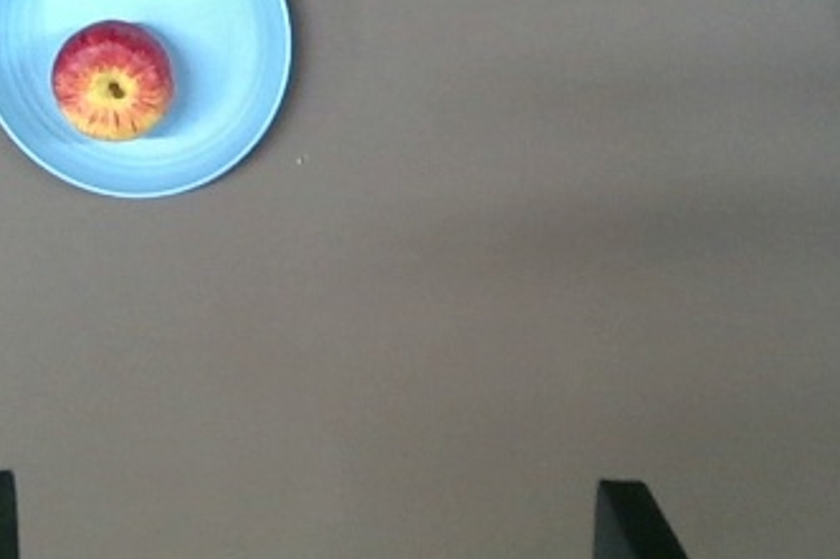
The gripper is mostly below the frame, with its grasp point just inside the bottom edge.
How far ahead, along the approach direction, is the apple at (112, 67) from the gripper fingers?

41.6 centimeters along the approach axis.

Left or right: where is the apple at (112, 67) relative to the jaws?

Confirmed: left.

